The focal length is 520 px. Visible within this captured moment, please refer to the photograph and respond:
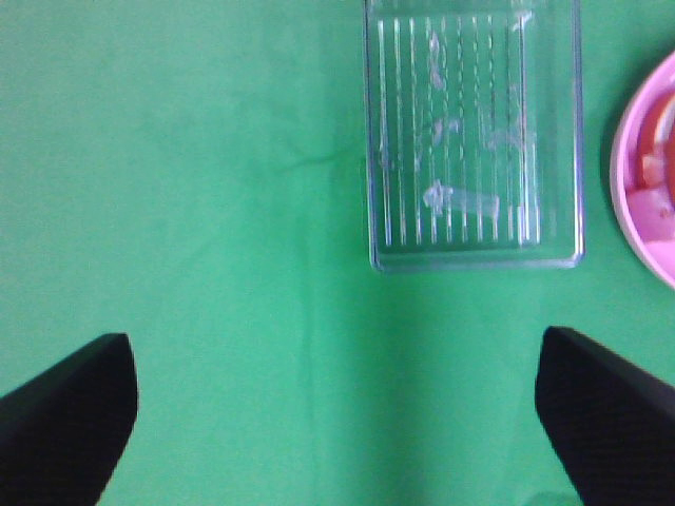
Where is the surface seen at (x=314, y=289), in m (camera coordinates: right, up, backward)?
(-0.015, -0.043, -0.375)

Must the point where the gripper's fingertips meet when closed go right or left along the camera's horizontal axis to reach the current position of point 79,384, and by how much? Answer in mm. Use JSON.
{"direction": "left", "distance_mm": 47}

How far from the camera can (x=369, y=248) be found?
375mm

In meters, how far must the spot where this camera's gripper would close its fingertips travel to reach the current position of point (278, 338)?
0.262

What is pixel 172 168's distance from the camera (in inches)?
14.55

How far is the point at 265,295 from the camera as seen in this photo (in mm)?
375

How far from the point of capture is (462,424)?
0.382 metres

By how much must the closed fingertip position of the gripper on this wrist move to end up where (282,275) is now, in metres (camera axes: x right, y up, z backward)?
(-0.038, -0.001, -0.254)

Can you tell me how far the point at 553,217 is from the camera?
1.242 feet

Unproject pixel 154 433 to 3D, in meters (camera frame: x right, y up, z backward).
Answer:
(-0.129, -0.146, -0.375)

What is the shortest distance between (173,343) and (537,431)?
0.892ft

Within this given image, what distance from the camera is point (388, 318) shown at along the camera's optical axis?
37.8 centimetres

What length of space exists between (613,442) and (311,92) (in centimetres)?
31.6

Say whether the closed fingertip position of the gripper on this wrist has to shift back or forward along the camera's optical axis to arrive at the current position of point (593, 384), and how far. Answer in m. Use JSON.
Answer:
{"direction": "back", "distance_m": 0.022}

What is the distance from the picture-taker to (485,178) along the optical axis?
0.376 metres

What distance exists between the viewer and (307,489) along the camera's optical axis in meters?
0.380

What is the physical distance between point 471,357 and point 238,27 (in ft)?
0.947

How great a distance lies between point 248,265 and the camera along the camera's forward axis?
373 mm

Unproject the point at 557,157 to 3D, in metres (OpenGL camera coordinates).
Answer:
(0.157, 0.051, -0.370)

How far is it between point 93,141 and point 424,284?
25.5cm

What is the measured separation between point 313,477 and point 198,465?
83 millimetres

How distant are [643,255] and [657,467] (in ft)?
1.042
